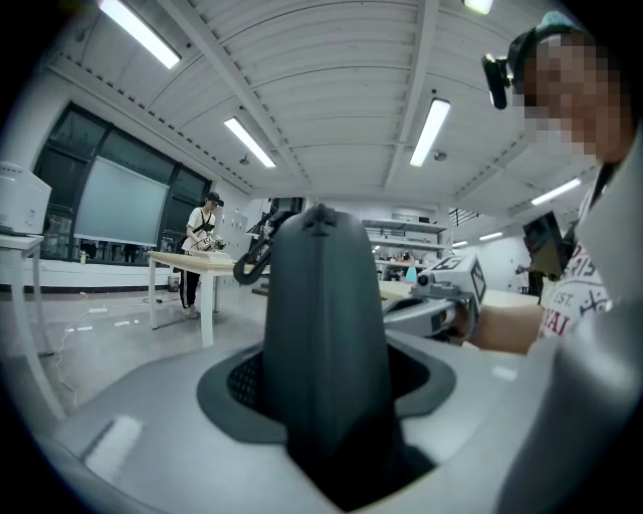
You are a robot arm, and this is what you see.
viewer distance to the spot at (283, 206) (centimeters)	446
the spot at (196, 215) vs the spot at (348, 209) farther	spot at (348, 209)
